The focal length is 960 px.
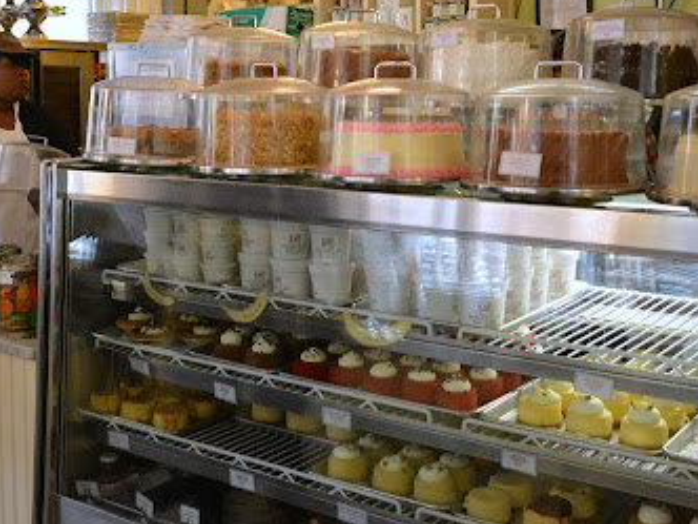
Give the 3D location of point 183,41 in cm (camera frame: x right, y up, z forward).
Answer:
(-82, 110, 467)

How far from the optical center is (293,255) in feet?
7.38

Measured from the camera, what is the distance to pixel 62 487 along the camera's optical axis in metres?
2.59

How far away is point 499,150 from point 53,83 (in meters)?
5.24

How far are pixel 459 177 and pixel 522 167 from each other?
0.24 metres

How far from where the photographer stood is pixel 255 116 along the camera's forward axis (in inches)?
85.8

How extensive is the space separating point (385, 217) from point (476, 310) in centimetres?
29

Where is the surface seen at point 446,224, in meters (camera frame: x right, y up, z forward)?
(0.19, 0.07, 1.84)

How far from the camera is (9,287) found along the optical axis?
282cm

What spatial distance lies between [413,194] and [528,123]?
26cm

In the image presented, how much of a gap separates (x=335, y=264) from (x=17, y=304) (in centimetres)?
115

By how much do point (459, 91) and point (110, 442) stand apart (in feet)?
4.36

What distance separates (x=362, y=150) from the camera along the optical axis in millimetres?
2003

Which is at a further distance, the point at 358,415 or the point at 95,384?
the point at 95,384

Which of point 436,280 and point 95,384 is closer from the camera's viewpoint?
point 436,280

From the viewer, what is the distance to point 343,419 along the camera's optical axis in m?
2.19

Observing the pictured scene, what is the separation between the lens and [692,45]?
2192 mm

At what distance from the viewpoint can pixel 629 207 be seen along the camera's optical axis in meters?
1.67

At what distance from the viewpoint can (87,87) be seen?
22.0 ft

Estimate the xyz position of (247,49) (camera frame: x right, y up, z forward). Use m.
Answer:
(-0.29, 0.61, 2.72)
